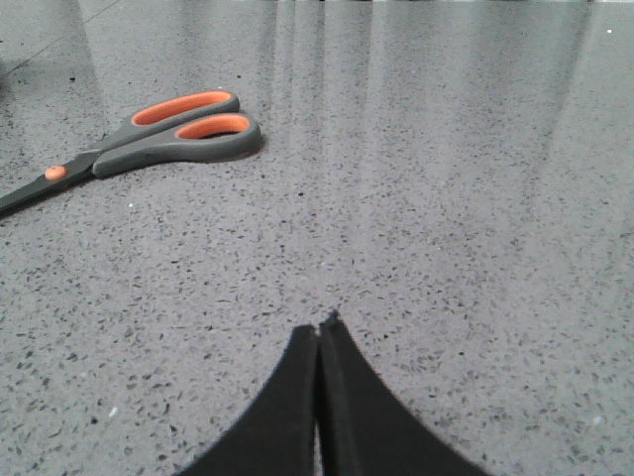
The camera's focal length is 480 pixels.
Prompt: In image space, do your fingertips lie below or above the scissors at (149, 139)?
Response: below

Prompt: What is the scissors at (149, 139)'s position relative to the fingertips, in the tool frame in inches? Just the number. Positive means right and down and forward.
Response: -3.7, -0.8, 6.9

